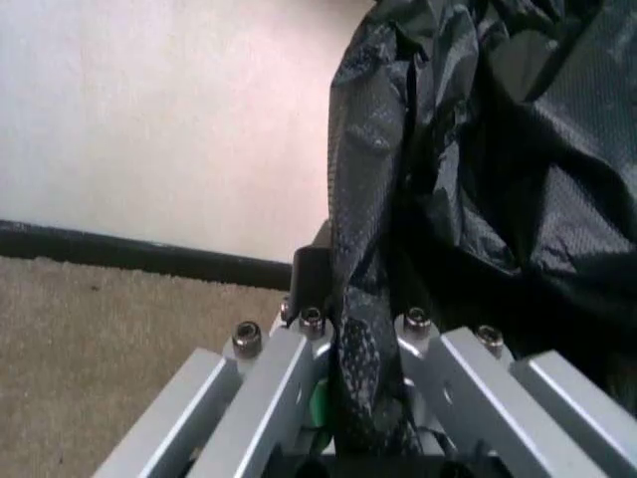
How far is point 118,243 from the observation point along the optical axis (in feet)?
1.583

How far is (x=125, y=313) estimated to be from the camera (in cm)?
48.0

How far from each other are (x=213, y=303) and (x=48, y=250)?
242mm

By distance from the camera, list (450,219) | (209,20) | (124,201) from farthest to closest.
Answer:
(124,201)
(209,20)
(450,219)

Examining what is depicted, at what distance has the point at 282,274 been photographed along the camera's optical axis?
586mm

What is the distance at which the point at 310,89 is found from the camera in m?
0.385

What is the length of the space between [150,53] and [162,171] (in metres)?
0.123

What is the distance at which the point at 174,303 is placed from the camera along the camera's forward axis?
52.1cm

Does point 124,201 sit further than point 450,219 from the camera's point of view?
Yes

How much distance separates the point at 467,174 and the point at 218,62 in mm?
301

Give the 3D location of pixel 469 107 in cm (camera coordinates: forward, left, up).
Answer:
(13.4, -6.4, 4.3)

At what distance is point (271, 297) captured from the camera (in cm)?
59.7

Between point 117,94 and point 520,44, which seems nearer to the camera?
point 520,44

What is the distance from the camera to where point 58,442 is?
1.221ft

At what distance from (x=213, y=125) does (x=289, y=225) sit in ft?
0.570

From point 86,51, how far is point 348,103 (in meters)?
0.342

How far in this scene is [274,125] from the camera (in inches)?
16.03

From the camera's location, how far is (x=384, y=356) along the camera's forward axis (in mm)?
89

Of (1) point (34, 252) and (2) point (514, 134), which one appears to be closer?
(2) point (514, 134)

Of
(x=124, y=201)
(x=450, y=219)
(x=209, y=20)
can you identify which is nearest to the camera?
(x=450, y=219)

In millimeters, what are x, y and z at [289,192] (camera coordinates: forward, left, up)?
(478, 41, 56)

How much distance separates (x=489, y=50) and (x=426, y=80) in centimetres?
3.9

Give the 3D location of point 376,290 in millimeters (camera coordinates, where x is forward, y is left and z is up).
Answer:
(97, -18, -11)
